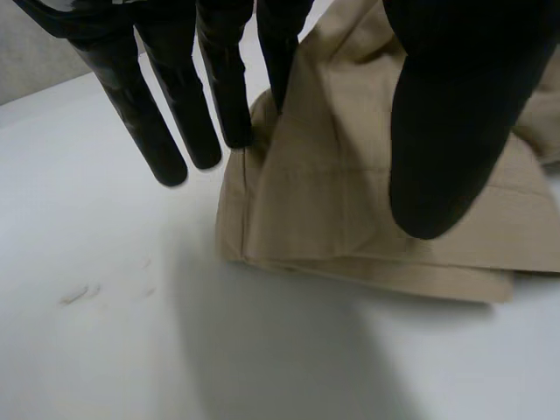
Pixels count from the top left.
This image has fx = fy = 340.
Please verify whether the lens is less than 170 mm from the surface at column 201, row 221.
No
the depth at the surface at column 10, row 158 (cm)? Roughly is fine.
41
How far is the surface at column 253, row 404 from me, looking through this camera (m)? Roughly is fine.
0.14
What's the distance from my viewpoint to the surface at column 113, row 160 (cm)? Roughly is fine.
34
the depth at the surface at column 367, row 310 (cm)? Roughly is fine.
16
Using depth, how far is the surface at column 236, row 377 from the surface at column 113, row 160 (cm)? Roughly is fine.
27
